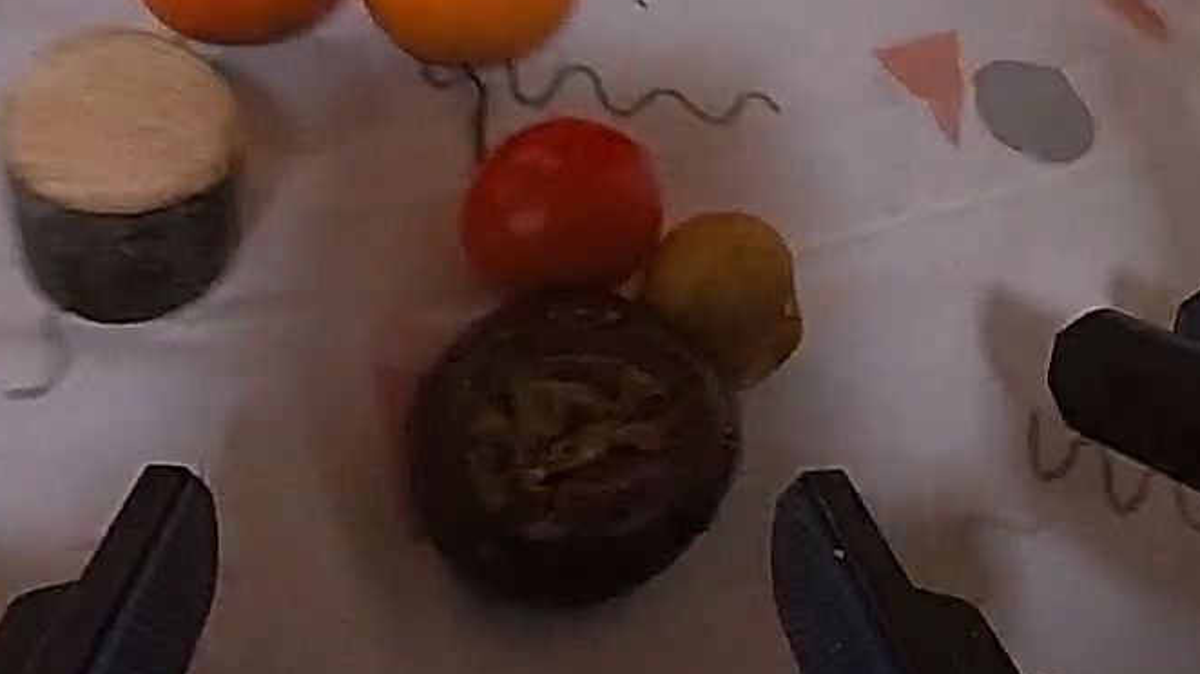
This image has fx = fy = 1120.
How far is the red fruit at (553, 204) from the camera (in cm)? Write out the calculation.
Actual span ≈ 3.0 cm
Edges: (461, 211), (662, 197)
Apparent span = √((662 - 461)² + (211 - 197)²) = 201 px
Distance = focal length · actual span / apparent span = 1120 · 3.0 / 201 = 16.7 cm
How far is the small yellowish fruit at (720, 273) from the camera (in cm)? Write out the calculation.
Actual span ≈ 2.6 cm
Edges: (673, 226), (795, 348)
Apparent span = √((795 - 673)² + (348 - 226)²) = 173 px
Distance = focal length · actual span / apparent span = 1120 · 2.6 / 173 = 16.8 cm
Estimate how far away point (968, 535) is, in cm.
15.7
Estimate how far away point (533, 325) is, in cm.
14.5
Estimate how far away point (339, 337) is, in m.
0.162
